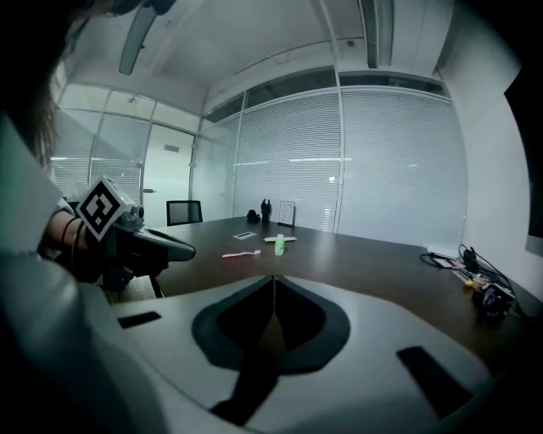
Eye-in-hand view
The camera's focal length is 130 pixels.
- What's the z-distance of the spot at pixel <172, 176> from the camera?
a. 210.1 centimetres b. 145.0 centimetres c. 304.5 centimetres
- a
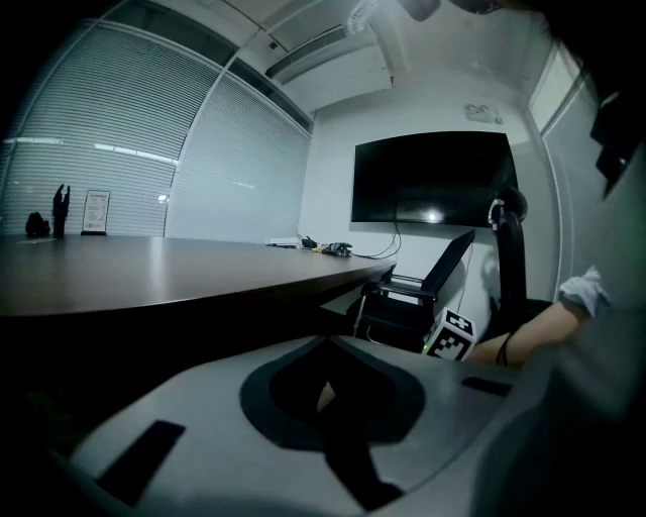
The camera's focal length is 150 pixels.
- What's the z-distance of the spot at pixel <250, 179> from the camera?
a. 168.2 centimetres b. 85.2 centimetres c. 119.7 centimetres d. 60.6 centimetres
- c
